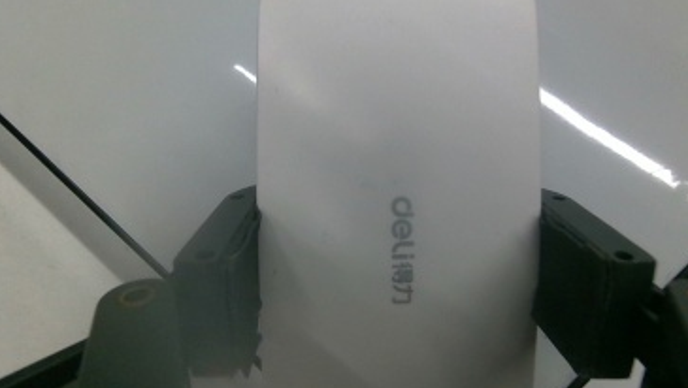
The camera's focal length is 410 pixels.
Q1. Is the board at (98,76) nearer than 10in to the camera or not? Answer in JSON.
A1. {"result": true}

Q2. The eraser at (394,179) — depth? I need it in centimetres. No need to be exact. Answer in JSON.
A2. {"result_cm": 8}

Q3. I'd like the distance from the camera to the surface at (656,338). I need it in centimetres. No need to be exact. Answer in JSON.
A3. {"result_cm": 6}

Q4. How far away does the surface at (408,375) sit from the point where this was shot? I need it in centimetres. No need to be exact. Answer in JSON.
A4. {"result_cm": 9}

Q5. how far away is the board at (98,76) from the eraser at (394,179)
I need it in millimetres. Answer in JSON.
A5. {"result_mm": 131}

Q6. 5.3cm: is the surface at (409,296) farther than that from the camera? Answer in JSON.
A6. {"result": true}

